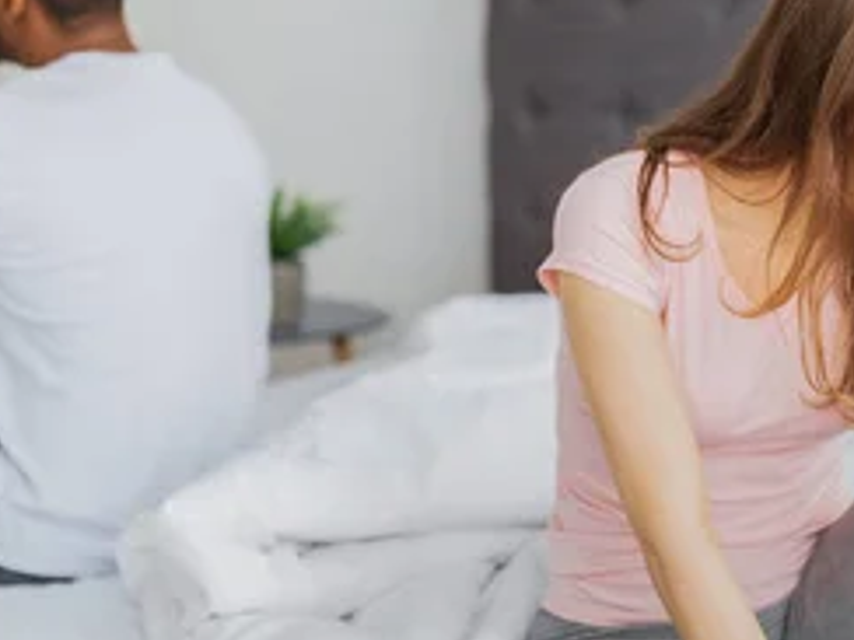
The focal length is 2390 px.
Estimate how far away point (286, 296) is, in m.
3.666
